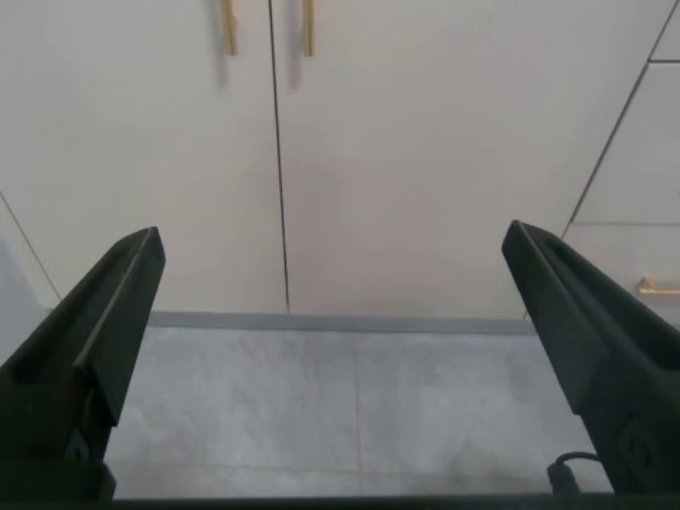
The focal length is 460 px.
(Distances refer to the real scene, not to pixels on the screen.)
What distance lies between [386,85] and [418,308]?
15.80 inches

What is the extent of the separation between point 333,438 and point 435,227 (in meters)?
0.391

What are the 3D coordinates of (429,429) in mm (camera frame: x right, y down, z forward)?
(150, 297, 796)

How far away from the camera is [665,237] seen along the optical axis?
69.9 centimetres

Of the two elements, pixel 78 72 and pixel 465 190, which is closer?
pixel 78 72

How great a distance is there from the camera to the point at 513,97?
1.777ft

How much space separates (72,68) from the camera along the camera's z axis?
0.496 meters

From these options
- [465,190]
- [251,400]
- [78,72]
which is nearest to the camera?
[78,72]

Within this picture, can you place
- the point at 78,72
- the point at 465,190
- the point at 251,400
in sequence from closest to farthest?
1. the point at 78,72
2. the point at 465,190
3. the point at 251,400

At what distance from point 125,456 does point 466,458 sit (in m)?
0.560

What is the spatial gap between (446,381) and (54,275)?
71.1cm

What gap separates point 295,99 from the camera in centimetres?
53.1

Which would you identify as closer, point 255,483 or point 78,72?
point 78,72

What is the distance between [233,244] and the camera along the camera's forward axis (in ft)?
2.258

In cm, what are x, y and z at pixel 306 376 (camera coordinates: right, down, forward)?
(-6.5, 22.6, 86.2)

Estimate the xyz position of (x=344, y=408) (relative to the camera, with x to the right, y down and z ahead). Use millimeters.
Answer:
(6, 272, 818)

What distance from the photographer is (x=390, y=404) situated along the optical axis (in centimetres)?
82.7

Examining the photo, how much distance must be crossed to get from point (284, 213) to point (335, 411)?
379 mm

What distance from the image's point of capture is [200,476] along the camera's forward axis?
71.8 centimetres

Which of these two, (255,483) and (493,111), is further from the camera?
(255,483)

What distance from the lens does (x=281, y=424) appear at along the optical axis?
0.790 meters

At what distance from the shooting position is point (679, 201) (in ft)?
2.145

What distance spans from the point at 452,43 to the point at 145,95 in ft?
1.136
